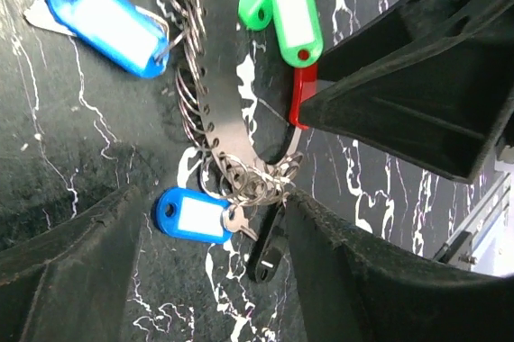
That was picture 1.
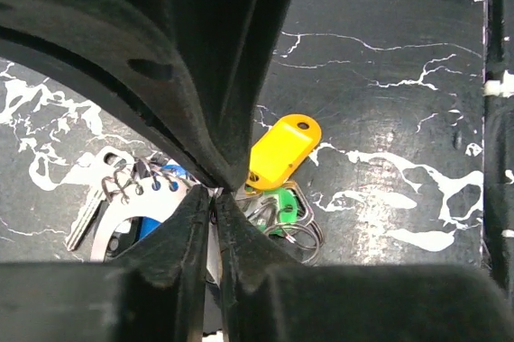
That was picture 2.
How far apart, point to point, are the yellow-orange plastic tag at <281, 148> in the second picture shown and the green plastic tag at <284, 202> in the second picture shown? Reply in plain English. I'd say 1.0 inches.
